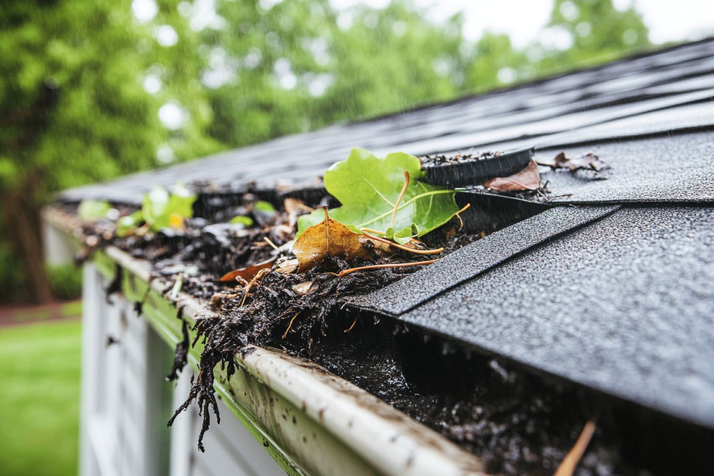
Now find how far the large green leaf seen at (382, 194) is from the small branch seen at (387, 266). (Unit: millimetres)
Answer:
104 millimetres.
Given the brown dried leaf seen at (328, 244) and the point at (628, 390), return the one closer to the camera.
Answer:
The point at (628, 390).
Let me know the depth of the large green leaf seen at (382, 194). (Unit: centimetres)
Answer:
46.0 centimetres.
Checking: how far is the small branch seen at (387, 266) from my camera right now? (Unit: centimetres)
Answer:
37.7 centimetres.
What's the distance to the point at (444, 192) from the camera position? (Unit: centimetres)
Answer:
46.9 centimetres.
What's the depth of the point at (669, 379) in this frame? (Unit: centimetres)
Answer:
20.1 centimetres.
